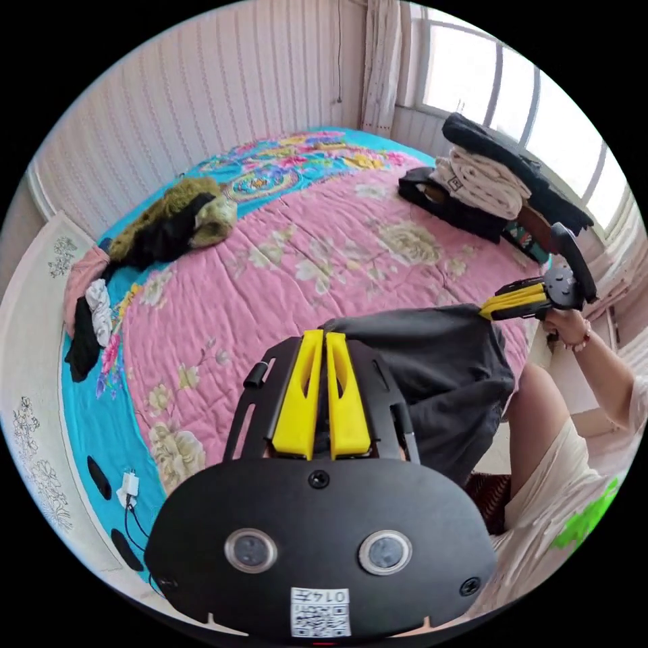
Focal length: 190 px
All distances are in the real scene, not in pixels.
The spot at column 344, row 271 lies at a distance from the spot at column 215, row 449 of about 405 mm.
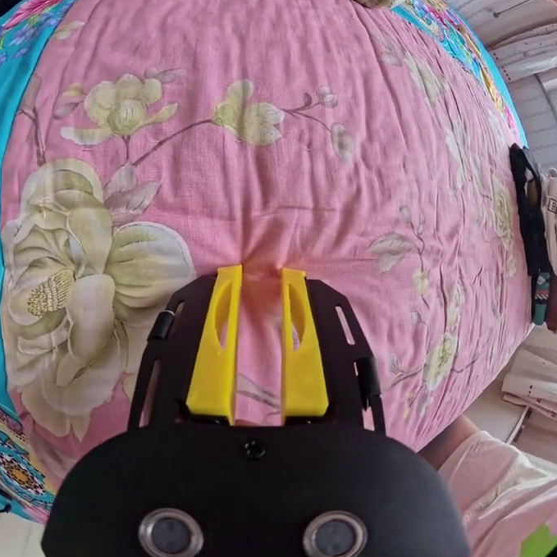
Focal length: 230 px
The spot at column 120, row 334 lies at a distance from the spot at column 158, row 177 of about 98 mm.
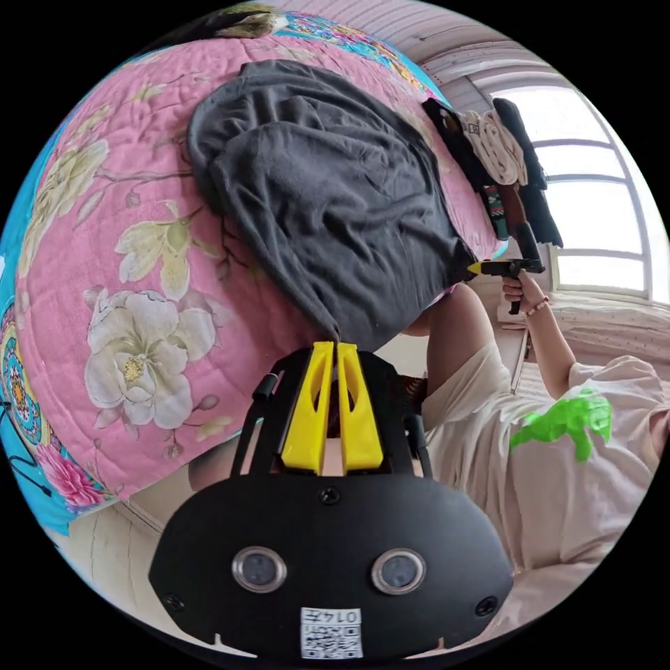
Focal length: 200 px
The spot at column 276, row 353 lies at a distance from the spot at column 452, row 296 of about 484 mm.
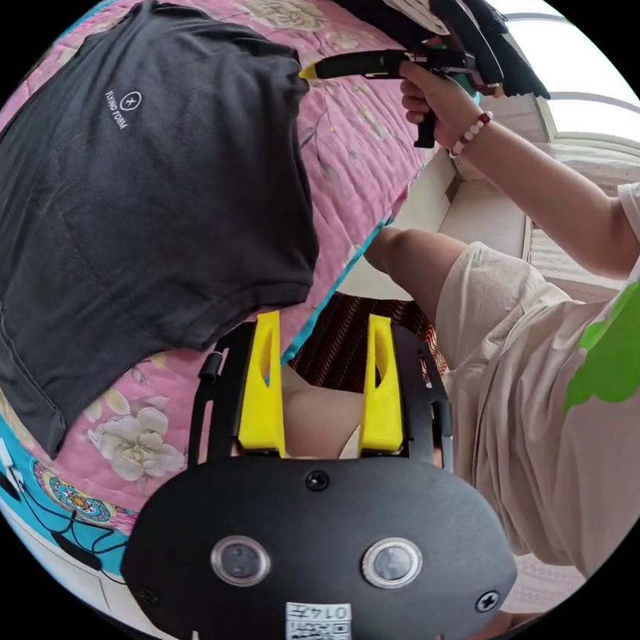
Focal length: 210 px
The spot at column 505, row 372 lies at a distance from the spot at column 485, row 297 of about 122 mm.
